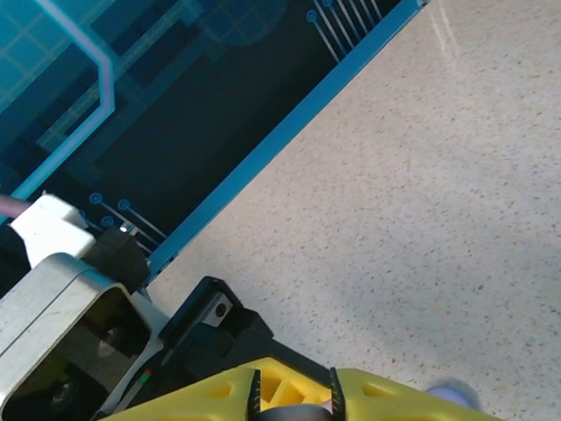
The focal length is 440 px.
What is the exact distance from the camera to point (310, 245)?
545 mm

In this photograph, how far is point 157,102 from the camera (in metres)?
0.663

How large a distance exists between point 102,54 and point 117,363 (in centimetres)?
57.1

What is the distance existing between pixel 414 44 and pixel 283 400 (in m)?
0.654

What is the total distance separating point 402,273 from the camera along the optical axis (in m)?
0.450

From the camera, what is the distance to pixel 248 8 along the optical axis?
671 millimetres

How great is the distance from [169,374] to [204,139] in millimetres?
599

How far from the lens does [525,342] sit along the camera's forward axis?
349 mm

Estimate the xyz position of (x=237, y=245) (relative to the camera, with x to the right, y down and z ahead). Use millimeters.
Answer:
(-60, 50, 623)

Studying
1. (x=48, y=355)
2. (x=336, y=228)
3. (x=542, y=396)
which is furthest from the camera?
(x=336, y=228)

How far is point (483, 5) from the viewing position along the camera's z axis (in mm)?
642

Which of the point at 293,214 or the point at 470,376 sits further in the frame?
the point at 293,214

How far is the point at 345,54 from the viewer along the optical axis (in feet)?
2.576

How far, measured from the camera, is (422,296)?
42.3cm

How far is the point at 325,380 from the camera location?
14.6cm

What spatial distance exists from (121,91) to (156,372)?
555 mm

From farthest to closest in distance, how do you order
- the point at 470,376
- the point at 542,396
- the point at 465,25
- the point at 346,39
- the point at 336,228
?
the point at 346,39 → the point at 465,25 → the point at 336,228 → the point at 470,376 → the point at 542,396

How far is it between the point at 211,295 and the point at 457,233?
332 millimetres

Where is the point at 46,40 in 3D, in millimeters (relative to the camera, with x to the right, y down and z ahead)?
(-297, -215, 566)

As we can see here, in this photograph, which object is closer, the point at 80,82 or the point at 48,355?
the point at 48,355

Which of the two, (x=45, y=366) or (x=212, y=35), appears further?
(x=212, y=35)

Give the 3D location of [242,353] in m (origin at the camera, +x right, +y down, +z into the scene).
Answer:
(-0.014, 0.051, 0.155)

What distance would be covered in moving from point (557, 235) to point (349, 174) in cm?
26.2
